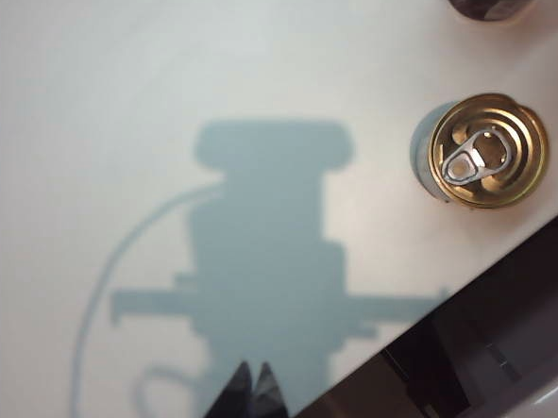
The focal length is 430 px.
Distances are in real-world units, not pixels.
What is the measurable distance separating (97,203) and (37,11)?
0.120 meters

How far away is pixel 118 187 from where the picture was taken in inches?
10.27

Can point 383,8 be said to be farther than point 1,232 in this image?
No

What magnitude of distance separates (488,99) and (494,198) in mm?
46

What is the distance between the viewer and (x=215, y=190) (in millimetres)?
253

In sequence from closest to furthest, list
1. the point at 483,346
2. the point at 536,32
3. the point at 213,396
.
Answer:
the point at 536,32 → the point at 213,396 → the point at 483,346

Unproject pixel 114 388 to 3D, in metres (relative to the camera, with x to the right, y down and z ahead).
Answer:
(-0.100, 0.110, 0.268)

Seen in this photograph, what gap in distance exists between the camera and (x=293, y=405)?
0.254 m

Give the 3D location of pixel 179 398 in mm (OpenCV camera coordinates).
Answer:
(-60, 115, 263)

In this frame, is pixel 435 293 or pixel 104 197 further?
pixel 104 197

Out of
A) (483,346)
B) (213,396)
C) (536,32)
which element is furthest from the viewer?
(483,346)

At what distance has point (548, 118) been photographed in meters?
0.227

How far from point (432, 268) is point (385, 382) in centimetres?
88.1

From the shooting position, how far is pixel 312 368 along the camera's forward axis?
251mm

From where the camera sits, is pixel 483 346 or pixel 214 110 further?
pixel 483 346

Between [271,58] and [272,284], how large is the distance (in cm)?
13.0

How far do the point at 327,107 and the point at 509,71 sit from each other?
100mm

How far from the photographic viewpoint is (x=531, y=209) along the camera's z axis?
230 millimetres

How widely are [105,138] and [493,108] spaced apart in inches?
8.37

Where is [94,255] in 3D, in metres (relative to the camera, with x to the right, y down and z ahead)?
(-0.111, 0.028, 0.265)

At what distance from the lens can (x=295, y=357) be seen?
252 mm

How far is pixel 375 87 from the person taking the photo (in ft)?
0.780

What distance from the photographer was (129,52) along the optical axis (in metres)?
0.255
